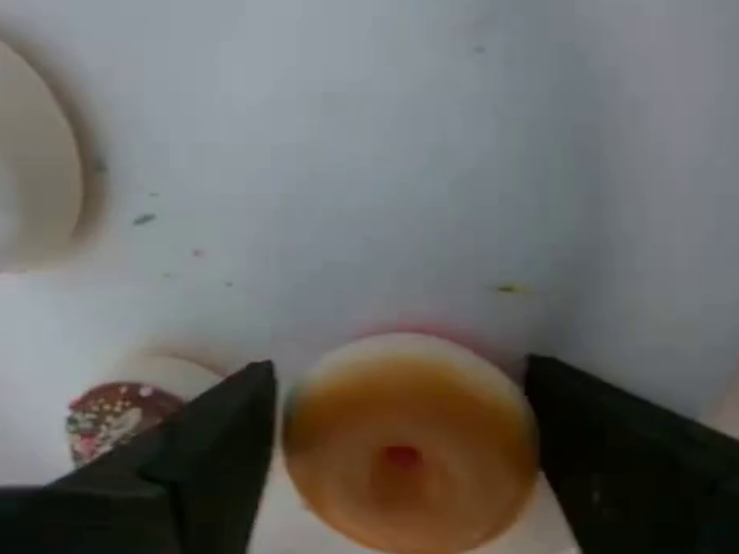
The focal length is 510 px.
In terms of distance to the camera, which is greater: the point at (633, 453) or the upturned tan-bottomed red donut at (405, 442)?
The upturned tan-bottomed red donut at (405, 442)
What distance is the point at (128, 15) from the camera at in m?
Around 0.088 m
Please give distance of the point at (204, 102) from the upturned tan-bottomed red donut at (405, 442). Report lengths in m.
Around 0.072 m
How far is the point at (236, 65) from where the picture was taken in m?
Around 0.089 m
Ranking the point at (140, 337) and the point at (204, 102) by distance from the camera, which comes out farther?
The point at (140, 337)
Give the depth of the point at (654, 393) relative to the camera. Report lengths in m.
Around 0.098 m
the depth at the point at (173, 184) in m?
Around 0.103 m
